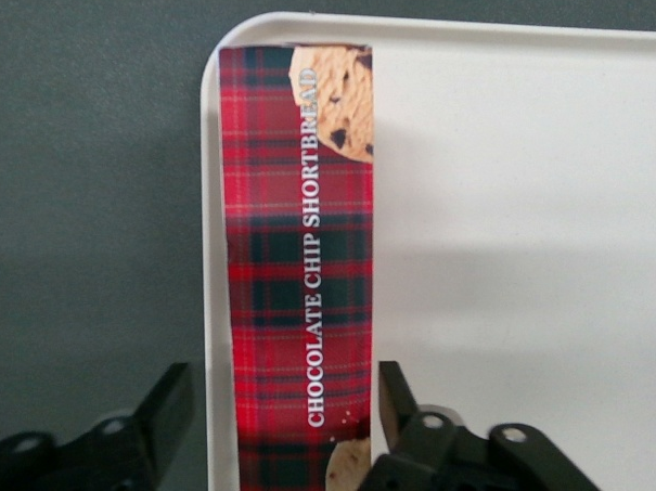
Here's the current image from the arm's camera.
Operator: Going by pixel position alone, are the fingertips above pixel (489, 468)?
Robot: Yes.
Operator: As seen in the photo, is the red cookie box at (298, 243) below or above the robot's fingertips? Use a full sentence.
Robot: The red cookie box at (298, 243) appears above the robot's fingertips in the photo.
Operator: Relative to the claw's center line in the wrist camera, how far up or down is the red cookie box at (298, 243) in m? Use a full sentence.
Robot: The up/down move of the end effector in its own frame that lines it up with the red cookie box at (298, 243) is 0.056 m up.
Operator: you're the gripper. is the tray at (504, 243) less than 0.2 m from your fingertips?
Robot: Yes
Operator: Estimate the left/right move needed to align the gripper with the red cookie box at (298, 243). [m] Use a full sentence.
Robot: To line the gripper up with the red cookie box at (298, 243), it needs to move 0.008 m to the right.
